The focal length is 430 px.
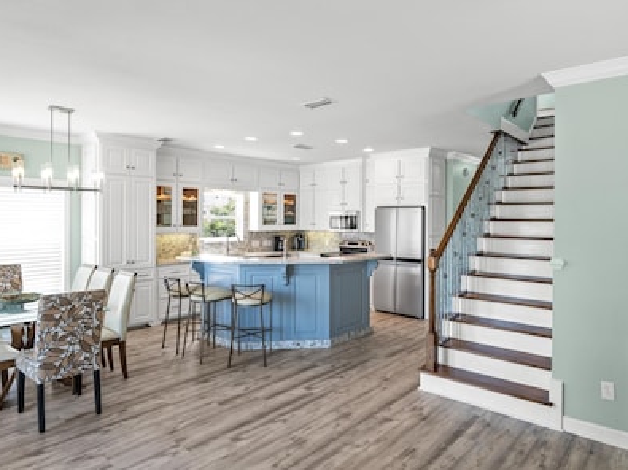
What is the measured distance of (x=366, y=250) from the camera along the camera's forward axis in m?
7.34

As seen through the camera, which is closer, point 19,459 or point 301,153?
point 19,459

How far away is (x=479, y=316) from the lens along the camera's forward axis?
405 centimetres

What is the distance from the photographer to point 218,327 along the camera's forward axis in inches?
212

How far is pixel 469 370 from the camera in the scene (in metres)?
3.73

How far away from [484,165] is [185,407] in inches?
145

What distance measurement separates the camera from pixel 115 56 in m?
2.91

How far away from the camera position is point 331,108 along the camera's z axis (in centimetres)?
412

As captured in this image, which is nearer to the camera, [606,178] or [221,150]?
[606,178]

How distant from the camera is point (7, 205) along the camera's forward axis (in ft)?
18.0

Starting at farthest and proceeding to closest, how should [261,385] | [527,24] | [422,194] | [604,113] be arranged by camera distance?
1. [422,194]
2. [261,385]
3. [604,113]
4. [527,24]

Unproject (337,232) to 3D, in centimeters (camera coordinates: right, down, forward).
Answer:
(49, -7, 810)

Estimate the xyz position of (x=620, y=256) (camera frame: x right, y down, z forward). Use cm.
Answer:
(210, 14, 276)

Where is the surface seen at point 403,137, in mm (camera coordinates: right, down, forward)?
(1198, -1308, 5520)

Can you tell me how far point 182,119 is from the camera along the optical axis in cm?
474

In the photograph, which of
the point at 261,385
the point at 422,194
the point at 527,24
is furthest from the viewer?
the point at 422,194

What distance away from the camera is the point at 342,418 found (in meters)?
3.37

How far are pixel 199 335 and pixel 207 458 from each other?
3058mm

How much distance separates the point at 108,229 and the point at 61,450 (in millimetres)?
3290

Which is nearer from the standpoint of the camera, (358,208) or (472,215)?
(472,215)

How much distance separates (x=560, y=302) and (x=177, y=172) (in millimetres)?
5561

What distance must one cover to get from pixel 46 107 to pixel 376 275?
4.88 meters

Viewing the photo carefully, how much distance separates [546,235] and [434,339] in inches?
63.7
